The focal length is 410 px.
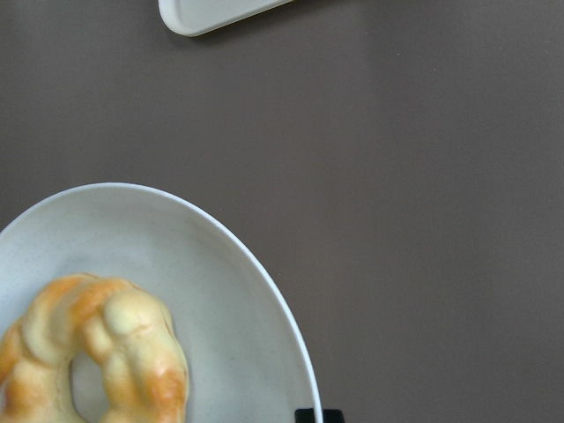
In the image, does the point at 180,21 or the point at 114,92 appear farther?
the point at 114,92

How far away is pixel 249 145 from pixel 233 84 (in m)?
0.055

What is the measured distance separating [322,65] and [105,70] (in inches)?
8.63

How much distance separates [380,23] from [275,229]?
0.551 feet

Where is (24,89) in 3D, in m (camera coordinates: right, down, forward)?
(-0.278, -0.130, 0.436)

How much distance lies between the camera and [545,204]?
251mm

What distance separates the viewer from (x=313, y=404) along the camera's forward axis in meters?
0.157

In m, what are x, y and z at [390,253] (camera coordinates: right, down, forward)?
(0.075, 0.030, 0.285)

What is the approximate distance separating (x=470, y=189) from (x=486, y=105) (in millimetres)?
55

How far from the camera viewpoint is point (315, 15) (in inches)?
12.16

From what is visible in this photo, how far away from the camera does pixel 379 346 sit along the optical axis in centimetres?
28.7

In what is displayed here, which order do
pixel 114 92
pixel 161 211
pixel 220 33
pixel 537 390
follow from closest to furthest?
pixel 161 211, pixel 537 390, pixel 220 33, pixel 114 92

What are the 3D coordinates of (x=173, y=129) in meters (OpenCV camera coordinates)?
(-0.095, -0.070, 0.353)

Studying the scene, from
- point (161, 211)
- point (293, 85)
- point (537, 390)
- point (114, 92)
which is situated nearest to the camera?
point (161, 211)

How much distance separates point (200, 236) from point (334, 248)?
13.9 centimetres

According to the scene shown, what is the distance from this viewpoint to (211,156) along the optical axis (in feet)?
1.106

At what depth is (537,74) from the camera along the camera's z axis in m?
0.254

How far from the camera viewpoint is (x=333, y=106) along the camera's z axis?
0.989 feet

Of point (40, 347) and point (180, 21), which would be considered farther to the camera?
point (180, 21)

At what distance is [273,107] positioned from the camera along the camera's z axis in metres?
0.318

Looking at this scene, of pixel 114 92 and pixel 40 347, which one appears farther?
pixel 114 92

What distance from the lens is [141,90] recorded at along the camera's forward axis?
14.52 inches
